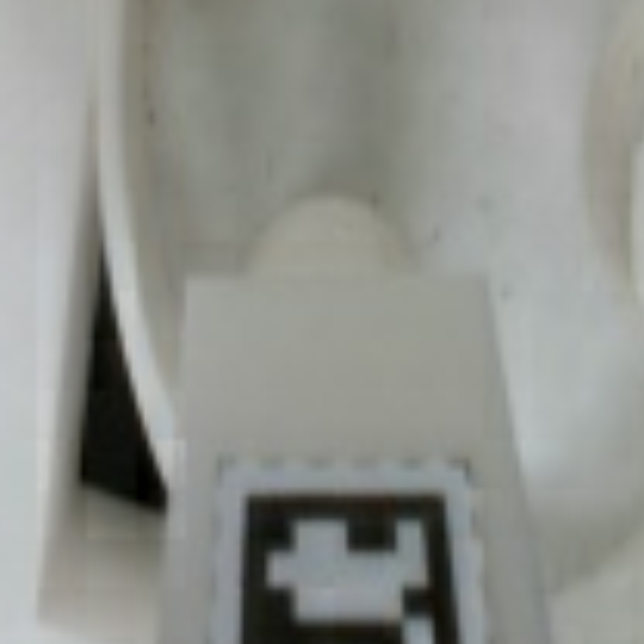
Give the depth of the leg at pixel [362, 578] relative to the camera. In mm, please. 84 mm
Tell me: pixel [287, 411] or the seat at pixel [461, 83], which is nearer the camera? pixel [287, 411]
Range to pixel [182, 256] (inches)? 5.7 in
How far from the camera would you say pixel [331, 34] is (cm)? 14.2 cm
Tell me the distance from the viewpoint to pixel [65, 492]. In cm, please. 14.5 cm
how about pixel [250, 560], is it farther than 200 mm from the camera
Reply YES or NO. NO
